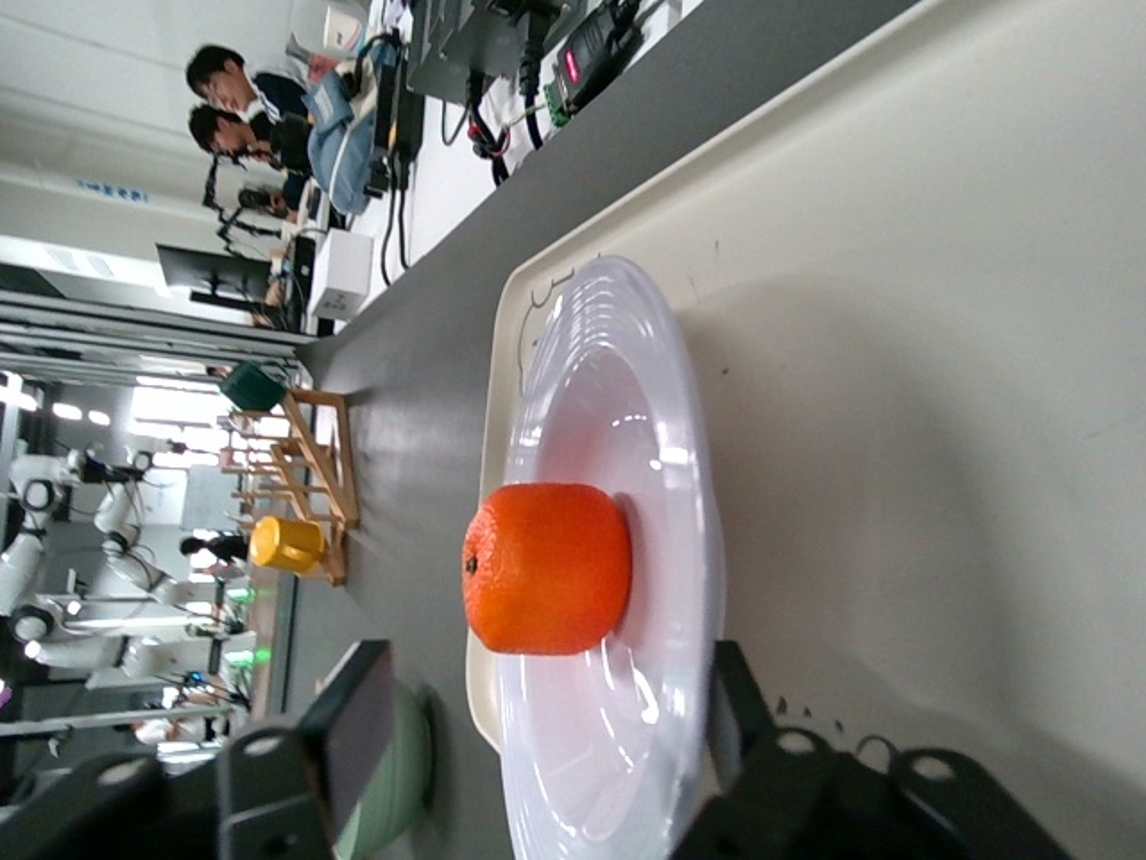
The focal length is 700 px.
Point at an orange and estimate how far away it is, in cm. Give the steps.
Location: (547, 565)
Edges: (547, 482), (547, 656)
Size in the image = 656 - 482 = 174 px
Physical size ≈ 6.2 cm
Depth = focal length * physical size / size in the image = 700 * 6.2 / 174 = 24.9 cm
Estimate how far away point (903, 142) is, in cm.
18.5
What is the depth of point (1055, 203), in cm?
14.9
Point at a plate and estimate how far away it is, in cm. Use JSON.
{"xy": [627, 753], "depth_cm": 23.0}
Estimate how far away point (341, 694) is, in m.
0.131
